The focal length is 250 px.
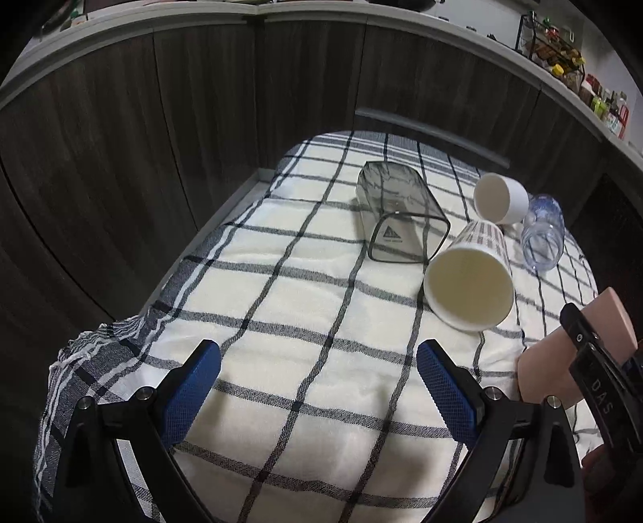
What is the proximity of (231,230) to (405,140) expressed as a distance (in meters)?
0.377

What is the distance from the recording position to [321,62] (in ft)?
1.933

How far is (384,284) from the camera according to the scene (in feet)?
0.654

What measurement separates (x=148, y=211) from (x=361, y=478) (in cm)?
67.0

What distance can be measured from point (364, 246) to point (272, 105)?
0.841 meters

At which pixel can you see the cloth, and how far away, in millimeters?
(281,322), 172 millimeters

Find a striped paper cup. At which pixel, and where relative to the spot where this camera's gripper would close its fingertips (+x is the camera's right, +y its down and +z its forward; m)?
(470, 281), offset (0.109, -0.029, 0.024)

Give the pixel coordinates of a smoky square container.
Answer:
(397, 217)

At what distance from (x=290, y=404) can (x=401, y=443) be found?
76 mm

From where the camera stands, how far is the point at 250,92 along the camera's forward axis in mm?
699

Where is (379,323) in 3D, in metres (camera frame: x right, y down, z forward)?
(0.045, 0.037, 0.177)

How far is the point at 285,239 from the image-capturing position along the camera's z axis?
0.725ft

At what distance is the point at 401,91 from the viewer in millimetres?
599

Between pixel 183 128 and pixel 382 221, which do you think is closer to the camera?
pixel 382 221

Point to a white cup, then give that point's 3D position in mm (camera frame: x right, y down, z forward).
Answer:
[500,197], at (226, -94, 236)

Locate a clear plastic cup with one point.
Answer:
[542,233]

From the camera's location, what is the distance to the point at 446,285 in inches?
6.70

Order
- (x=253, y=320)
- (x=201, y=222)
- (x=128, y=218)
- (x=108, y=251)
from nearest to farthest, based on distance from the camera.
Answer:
(x=253, y=320), (x=108, y=251), (x=128, y=218), (x=201, y=222)

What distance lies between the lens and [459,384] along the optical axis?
0.072m

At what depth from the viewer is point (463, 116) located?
581mm

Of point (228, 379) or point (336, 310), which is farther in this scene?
point (336, 310)

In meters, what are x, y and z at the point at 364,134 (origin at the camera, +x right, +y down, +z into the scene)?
(0.083, -0.254, 0.398)
